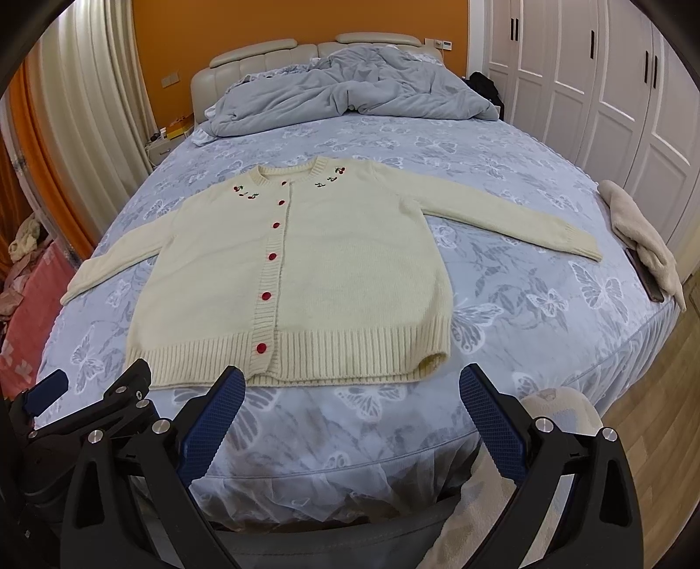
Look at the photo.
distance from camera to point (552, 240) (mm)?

The depth of point (552, 240) is 408 mm.

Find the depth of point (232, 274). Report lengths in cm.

In camera coordinates, point (232, 274) has a depth of 36.9 cm.

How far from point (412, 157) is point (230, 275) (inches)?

Measured point to point, point (230, 275) and point (412, 157) are 21.8 in apart.

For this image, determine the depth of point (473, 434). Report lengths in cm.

From where the picture was taken, point (473, 434) is about 23.5 cm away.

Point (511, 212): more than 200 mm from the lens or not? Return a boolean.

True

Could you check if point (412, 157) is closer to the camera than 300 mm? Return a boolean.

False

